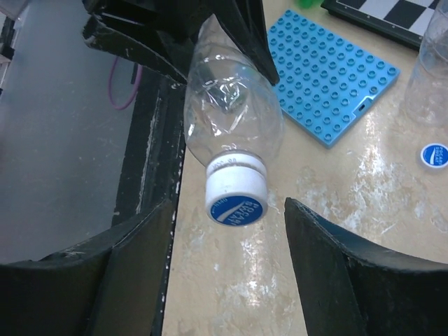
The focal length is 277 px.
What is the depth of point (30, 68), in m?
0.623
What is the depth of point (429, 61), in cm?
24.1
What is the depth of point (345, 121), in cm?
33.7
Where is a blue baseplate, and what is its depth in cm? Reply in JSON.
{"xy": [329, 78], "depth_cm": 36.2}
